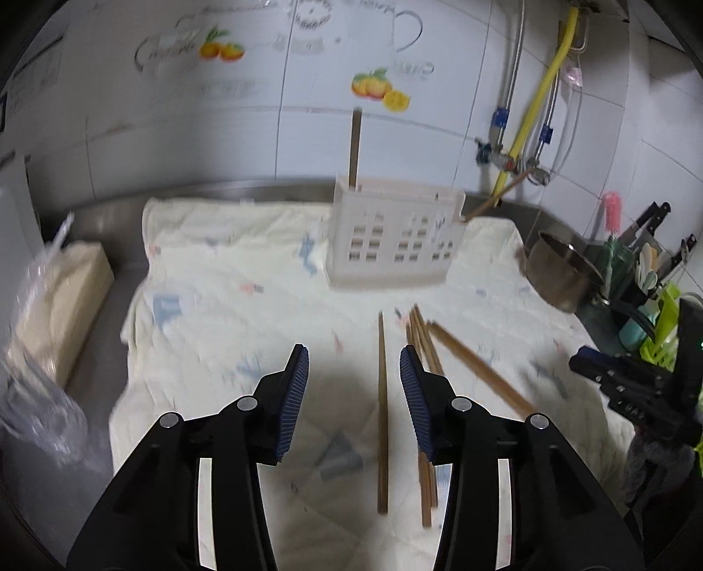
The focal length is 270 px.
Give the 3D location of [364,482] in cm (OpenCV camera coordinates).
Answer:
(0.8, 16.5, 18.1)

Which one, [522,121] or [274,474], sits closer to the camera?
[274,474]

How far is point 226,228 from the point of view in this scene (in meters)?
0.35

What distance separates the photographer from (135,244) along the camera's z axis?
0.33 meters

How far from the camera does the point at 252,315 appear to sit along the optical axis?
30.7cm

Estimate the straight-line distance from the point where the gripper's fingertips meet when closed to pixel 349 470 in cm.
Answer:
13.5

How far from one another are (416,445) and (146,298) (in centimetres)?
34.8

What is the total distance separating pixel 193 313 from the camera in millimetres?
285

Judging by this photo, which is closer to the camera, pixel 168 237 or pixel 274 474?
pixel 274 474

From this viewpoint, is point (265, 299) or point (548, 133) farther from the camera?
point (548, 133)

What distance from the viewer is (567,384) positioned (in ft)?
0.91

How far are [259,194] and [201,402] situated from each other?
28.7cm

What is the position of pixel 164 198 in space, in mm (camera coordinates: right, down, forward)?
(-278, -125, 311)

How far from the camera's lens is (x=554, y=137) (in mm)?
462

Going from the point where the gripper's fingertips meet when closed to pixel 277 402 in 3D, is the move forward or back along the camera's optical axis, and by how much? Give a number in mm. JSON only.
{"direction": "back", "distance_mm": 52}

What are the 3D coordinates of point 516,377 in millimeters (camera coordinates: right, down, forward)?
(207, 120, 285)

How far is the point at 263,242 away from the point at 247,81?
0.808ft

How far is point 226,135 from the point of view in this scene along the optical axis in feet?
1.03

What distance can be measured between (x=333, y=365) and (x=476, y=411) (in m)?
0.22

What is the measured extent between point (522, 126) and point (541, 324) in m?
0.39

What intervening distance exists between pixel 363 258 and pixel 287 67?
0.29 m

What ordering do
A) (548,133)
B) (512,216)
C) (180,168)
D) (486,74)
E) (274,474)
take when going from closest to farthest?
1. (274,474)
2. (180,168)
3. (486,74)
4. (548,133)
5. (512,216)

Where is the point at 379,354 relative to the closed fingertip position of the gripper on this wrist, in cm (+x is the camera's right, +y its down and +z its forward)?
(2.8, 4.4, 16.4)

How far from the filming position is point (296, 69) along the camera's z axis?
284 mm

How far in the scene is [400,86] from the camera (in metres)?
0.34

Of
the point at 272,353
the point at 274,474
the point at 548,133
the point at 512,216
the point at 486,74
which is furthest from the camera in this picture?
the point at 512,216

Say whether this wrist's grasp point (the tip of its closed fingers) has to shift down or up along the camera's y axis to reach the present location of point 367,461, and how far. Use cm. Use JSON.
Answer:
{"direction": "down", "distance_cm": 11.8}
